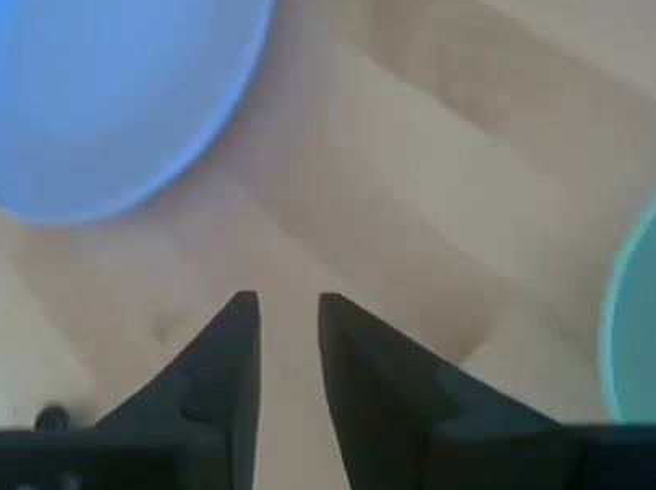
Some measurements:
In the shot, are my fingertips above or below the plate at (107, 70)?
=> Below.
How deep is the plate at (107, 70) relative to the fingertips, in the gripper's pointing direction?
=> 25.8 cm.
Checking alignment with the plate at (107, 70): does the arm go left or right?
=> Left.
